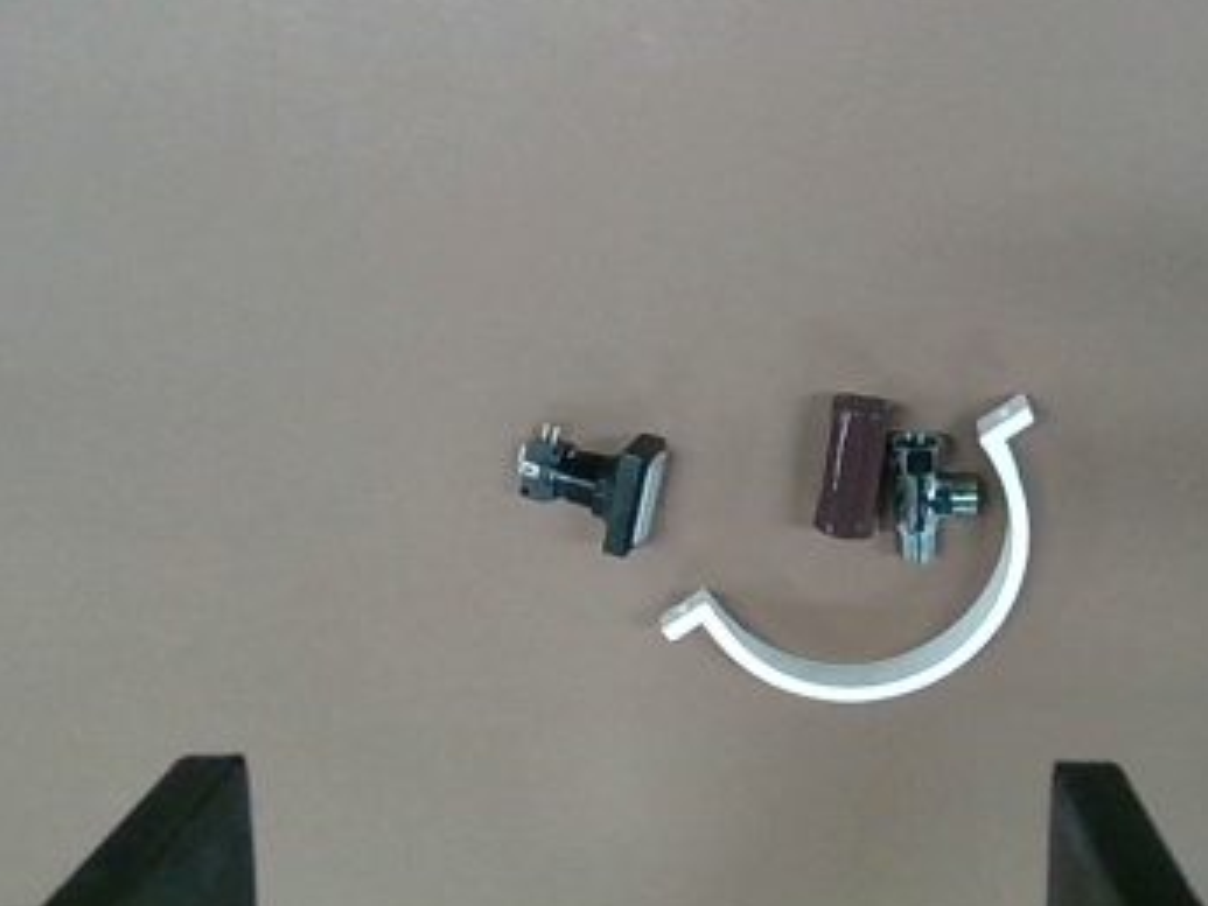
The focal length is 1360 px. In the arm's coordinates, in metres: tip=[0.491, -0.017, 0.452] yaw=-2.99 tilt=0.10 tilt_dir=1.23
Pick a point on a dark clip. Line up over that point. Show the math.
Dark clip: at (625, 487)
Spot straight below the gripper: (762, 282)
Gap right in the image ~ -0.062 m
Gap up in the image ~ -0.089 m
Image right, in the arm's axes = (cos(yaw), sin(yaw)) = (cos(-2.99), sin(-2.99)) = (-0.989, -0.151)
Image up, in the arm's axes = (-sin(yaw), cos(yaw)) = (0.151, -0.989)
Move = gap right * image right + gap up * image up = -0.062 * (-0.989, -0.151) + (-0.089) * (0.151, -0.989) = (0.048, 0.097) m
New position = tip + move = (0.491, -0.017) + (0.048, 0.097) = (0.539, 0.080) m
Length of the move = sqrt(0.048**2 + 0.097**2) = 0.108 m
Lined up before moving (within 0.02 m)? 0.108 >= 0.02, so no
